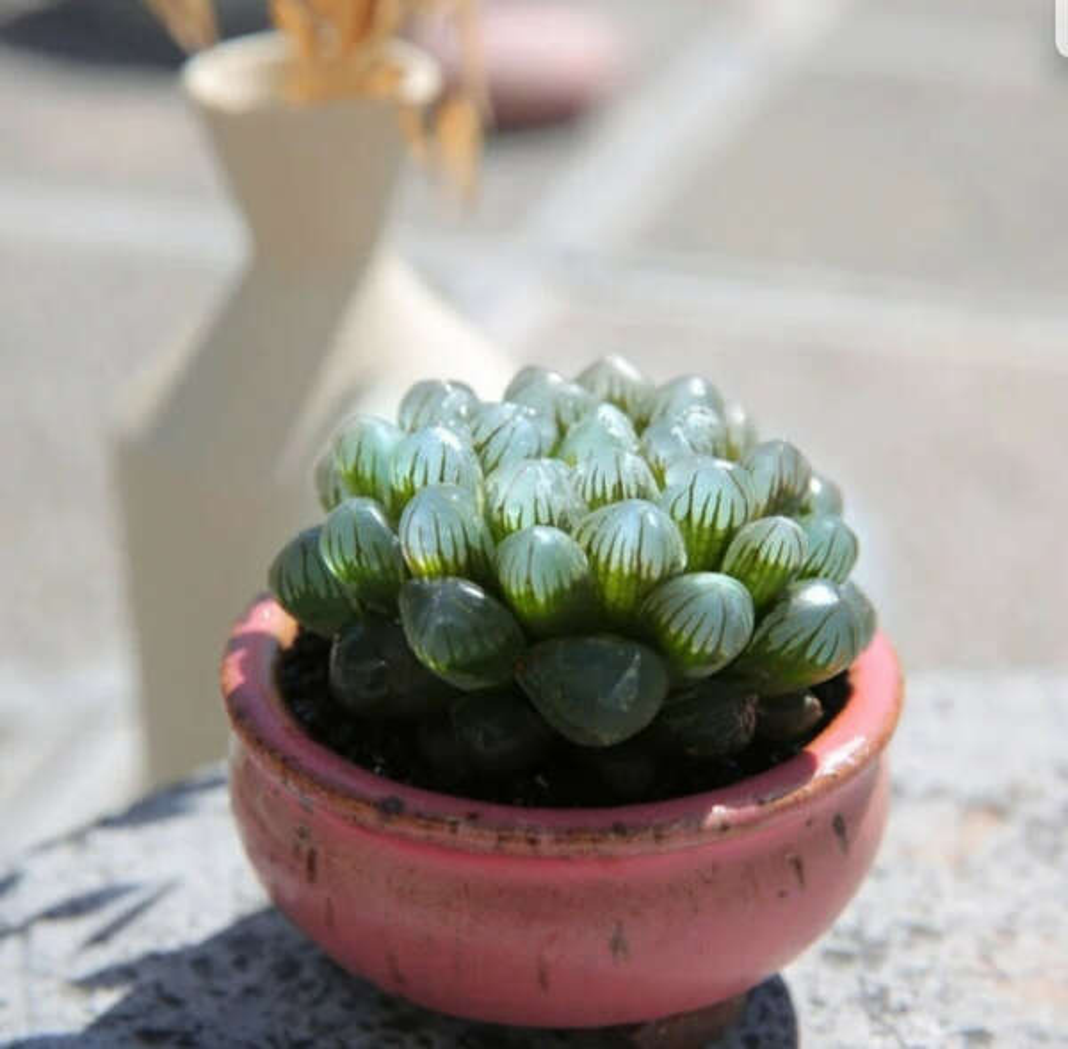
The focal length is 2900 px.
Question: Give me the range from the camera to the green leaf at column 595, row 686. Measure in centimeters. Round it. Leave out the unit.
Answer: 31

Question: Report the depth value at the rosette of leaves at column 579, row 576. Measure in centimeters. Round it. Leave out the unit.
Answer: 32

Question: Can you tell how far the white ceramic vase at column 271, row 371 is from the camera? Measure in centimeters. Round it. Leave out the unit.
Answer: 47

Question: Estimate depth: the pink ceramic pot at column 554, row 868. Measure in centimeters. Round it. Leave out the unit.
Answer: 32

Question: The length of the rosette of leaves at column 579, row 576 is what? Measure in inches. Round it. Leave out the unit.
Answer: 3

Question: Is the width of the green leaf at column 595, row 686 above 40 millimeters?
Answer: no

